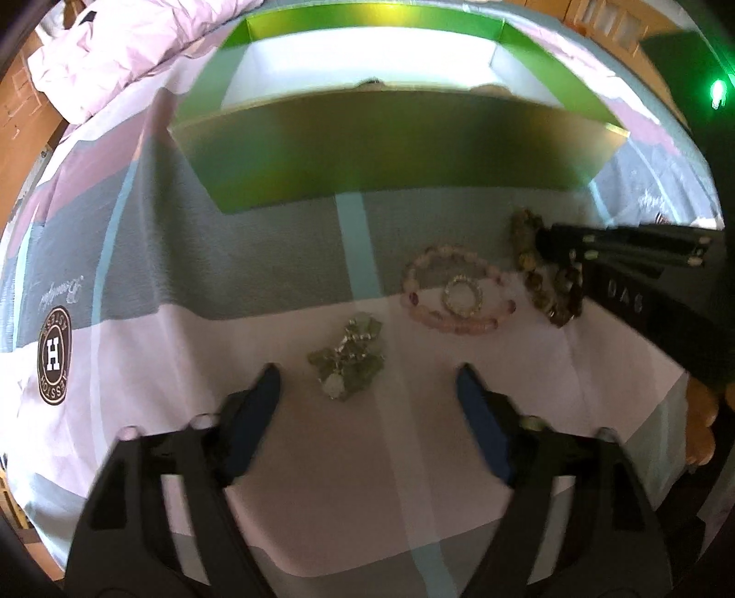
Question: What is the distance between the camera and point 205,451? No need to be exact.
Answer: Depth: 6 centimetres.

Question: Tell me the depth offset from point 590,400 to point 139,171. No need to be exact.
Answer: It's 5 centimetres deeper.

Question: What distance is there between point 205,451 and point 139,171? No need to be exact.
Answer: ~24 centimetres

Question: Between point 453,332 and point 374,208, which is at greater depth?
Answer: I think point 374,208.

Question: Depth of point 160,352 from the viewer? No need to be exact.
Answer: Roughly 12 centimetres.

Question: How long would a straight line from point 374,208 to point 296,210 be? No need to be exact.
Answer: Close to 4 centimetres.

